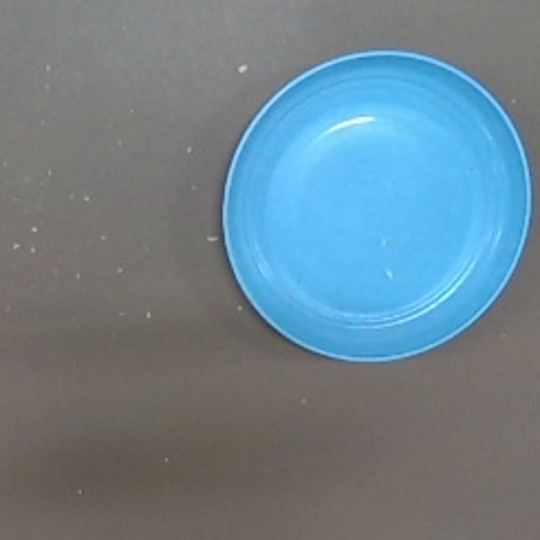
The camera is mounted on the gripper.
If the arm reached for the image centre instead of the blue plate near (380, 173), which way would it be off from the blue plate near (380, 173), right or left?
Left.
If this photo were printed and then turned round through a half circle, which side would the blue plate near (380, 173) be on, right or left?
Left.
